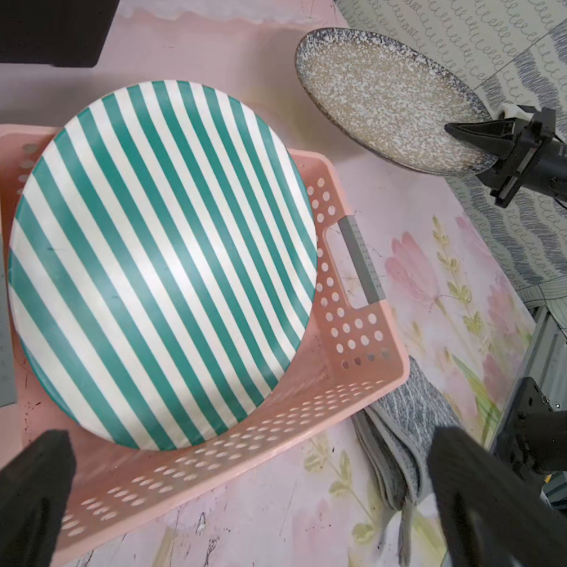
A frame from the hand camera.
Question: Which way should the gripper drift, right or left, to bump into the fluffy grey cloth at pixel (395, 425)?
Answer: right

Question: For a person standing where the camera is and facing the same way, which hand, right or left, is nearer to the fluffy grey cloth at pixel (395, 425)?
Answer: right

